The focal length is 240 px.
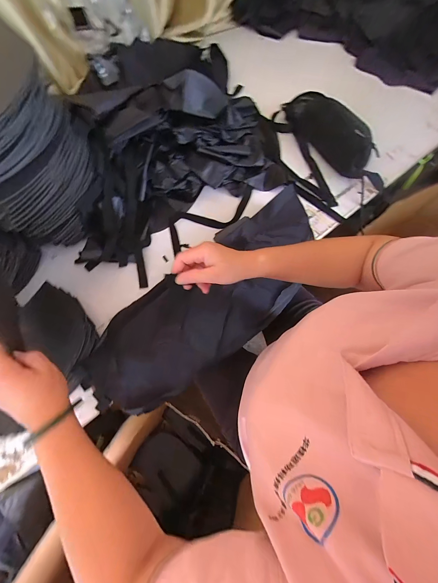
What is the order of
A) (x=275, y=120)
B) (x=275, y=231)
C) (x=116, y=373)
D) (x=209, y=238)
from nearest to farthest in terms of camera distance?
(x=116, y=373) → (x=275, y=231) → (x=209, y=238) → (x=275, y=120)

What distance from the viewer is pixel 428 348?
0.19 meters

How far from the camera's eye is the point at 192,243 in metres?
0.58

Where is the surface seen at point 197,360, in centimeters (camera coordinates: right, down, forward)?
(-4.4, 14.4, 49.2)

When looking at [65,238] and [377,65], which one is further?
[377,65]

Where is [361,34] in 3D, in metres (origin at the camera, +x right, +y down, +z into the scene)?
(0.482, -0.875, 0.802)

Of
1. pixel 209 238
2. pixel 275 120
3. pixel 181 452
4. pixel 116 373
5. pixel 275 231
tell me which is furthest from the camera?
pixel 181 452

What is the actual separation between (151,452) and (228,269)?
3.113 feet

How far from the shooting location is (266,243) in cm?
52.0

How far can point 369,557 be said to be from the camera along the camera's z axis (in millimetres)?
131

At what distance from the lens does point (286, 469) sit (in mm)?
206

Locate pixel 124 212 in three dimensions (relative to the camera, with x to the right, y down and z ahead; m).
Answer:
(-0.229, -0.191, 0.573)

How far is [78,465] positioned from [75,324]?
304mm

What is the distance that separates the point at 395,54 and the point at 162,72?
73.3cm

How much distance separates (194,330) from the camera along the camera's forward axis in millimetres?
493

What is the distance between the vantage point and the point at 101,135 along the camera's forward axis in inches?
19.77

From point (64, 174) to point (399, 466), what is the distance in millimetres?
621

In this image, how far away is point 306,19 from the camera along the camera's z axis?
2.771ft

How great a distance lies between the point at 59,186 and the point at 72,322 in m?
0.28

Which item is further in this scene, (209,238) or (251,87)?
(251,87)

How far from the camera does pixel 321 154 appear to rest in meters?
0.65

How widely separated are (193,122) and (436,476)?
2.341 ft
